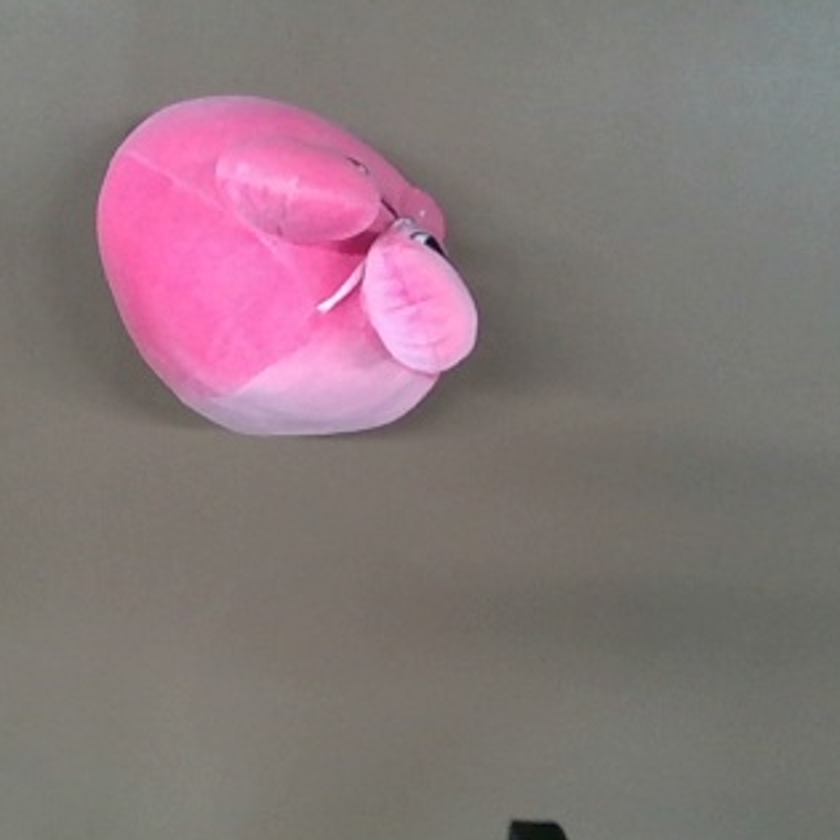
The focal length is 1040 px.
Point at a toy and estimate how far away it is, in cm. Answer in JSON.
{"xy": [273, 268], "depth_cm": 42.1}
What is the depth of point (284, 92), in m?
0.548
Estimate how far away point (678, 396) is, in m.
0.596
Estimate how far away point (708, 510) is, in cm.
61.7
